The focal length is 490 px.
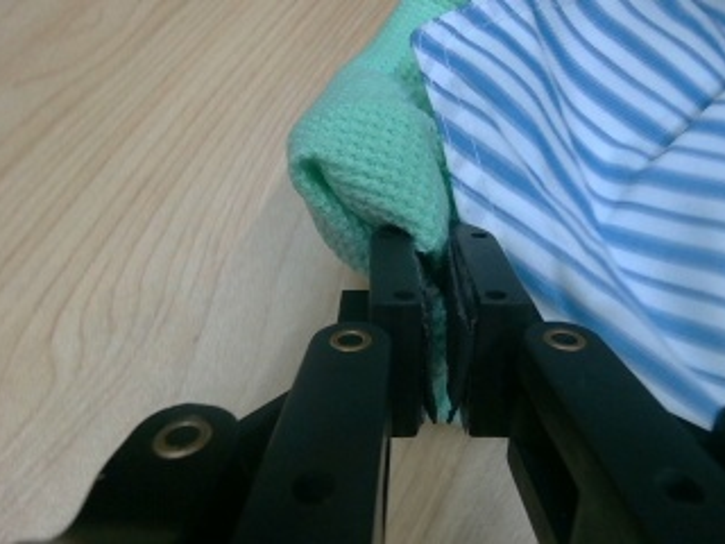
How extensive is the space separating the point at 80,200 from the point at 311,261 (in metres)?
0.07

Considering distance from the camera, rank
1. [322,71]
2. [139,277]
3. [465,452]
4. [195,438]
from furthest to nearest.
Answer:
[322,71] → [139,277] → [465,452] → [195,438]

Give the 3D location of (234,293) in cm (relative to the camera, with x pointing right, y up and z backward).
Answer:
(-3.5, -0.6, -13.6)

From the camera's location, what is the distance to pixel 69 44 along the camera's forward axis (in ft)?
0.57

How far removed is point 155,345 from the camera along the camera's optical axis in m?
0.13

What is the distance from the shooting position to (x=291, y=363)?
0.13m

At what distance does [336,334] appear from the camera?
7.5cm

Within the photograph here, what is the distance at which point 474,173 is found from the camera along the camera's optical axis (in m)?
0.10

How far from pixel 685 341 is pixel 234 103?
0.474ft

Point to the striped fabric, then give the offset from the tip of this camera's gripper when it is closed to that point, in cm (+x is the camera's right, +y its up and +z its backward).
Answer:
(640,148), offset (5.4, 3.8, -1.0)

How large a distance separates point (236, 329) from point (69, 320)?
0.04 m

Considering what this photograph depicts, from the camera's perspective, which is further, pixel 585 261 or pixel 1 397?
pixel 1 397

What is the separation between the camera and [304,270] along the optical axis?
138 mm

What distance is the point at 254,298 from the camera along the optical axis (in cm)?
13.6

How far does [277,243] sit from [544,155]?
75 millimetres

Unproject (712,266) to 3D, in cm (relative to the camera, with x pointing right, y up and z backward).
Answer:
(7.8, 0.1, -10.4)

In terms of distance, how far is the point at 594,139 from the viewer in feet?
0.40
